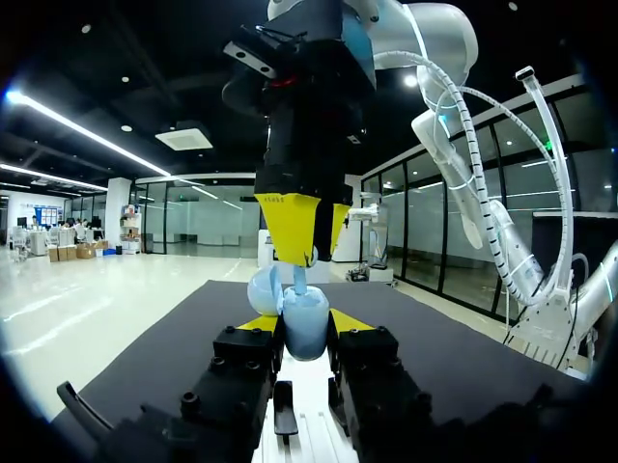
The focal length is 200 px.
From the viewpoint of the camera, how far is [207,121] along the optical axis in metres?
2.475

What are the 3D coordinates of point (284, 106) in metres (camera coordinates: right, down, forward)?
(-0.014, -0.065, 0.087)

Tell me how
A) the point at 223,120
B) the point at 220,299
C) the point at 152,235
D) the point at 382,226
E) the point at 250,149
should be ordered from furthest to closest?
the point at 152,235 > the point at 250,149 > the point at 382,226 > the point at 223,120 > the point at 220,299

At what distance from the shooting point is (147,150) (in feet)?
9.431

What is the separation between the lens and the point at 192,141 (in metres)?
2.644

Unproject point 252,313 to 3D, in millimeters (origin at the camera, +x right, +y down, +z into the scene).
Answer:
(-147, 193, 463)

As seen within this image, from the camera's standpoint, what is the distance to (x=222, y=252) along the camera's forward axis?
4441mm

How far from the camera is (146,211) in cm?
405.8

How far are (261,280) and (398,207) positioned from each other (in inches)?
157.75

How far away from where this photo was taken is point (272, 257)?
2.486 meters

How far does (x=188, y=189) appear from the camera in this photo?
4.338 m

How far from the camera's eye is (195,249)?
4331 millimetres

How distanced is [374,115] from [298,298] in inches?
120.22

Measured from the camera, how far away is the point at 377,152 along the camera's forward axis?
358.8 cm

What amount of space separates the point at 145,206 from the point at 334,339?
601.0 centimetres

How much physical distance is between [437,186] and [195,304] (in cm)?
337.1

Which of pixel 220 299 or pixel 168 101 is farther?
pixel 168 101

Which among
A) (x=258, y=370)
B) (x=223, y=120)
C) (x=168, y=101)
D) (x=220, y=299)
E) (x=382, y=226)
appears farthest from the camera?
(x=382, y=226)

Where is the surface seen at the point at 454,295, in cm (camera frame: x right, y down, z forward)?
(196.3, 83.9, 221.7)

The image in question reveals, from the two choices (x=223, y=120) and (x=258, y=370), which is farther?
(x=223, y=120)

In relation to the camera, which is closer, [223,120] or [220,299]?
[220,299]

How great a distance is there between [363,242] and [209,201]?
12.317 feet

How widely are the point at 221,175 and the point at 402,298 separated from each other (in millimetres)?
4818
